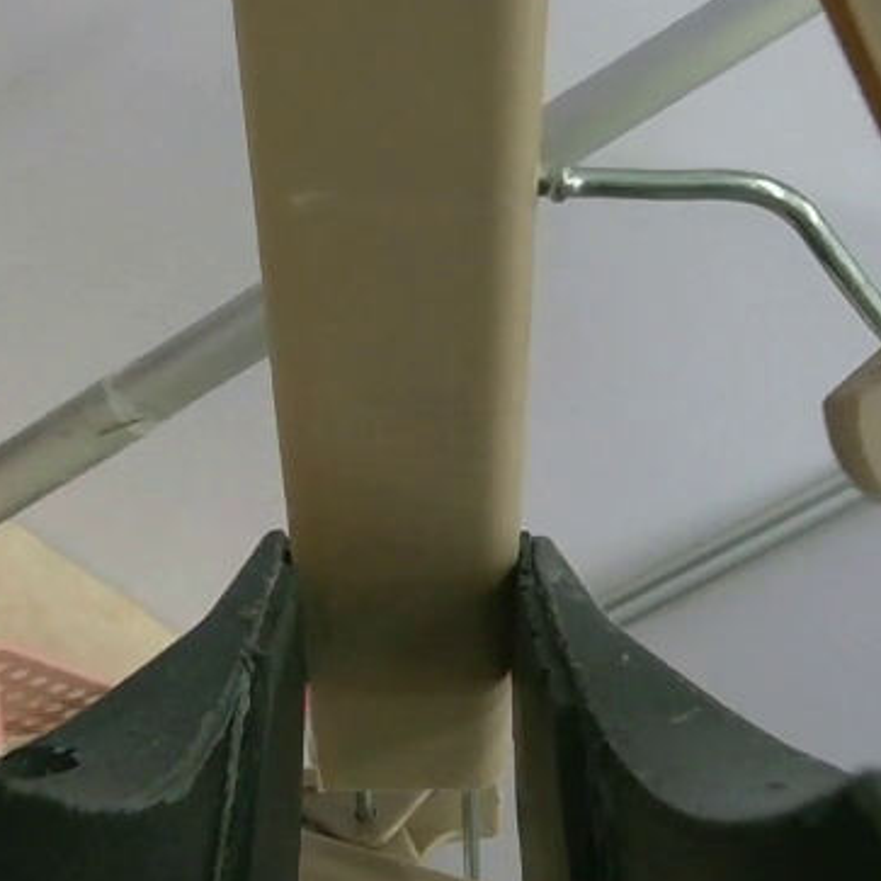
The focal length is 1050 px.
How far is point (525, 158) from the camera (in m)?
0.103
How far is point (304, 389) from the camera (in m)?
0.117
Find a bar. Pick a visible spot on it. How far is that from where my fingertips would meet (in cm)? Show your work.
Where the fingertips would meet: pixel (413, 556), depth ≈ 14.9 cm
Bar: pixel (396, 275), depth ≈ 11.0 cm
Ahead = object depth - fingertip depth = 11.0 - 14.9 = -3.9 cm
Right of the fingertips ≈ -0.2 cm
Down from the fingertips ≈ -3.4 cm
Total distance = √(ahead² + right² + down²) = √((-3.9)² + (-0.2)² + (-3.4)²) = 5.2 cm
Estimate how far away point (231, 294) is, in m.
0.658
